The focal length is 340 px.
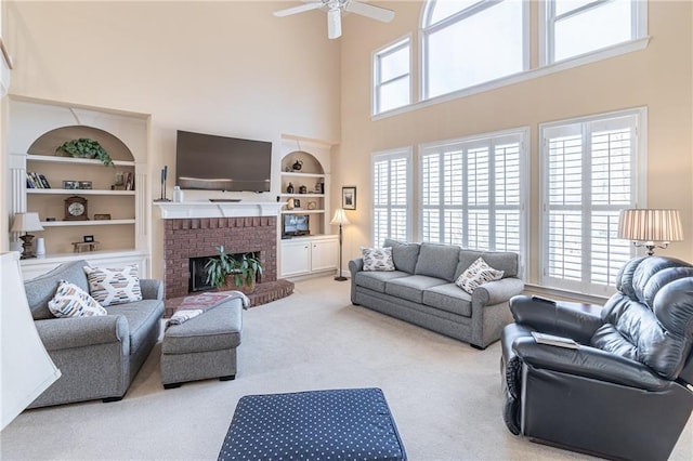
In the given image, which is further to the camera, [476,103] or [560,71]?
[476,103]

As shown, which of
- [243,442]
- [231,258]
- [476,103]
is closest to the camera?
[243,442]

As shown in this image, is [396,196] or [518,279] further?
[396,196]

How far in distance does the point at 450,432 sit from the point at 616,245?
2.95 meters

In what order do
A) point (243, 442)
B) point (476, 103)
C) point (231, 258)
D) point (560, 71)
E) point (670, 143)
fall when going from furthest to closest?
point (231, 258) → point (476, 103) → point (560, 71) → point (670, 143) → point (243, 442)

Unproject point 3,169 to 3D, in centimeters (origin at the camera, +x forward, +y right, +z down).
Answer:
(401, -401, -72)

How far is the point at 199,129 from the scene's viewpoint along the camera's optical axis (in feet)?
18.0

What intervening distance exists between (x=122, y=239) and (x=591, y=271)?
6.40 metres

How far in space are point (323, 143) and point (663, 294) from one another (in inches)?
243

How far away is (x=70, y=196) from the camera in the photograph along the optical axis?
487cm

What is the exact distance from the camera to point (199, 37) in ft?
17.7

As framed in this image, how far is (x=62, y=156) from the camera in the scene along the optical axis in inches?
186

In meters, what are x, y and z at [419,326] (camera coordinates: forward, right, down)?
(4.23, 0.90, 1.18)

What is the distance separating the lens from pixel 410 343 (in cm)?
373

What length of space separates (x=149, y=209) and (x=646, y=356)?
5685mm

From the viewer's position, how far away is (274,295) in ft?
17.7

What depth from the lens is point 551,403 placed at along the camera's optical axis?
207 cm

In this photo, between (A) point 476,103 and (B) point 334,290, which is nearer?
(A) point 476,103

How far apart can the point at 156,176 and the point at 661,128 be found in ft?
20.5

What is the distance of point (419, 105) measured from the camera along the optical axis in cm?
570

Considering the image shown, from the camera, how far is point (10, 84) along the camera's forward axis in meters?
4.03

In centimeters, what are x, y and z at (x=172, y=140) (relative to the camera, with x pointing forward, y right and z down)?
(523, -265, -138)

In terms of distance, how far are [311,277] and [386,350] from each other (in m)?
3.68
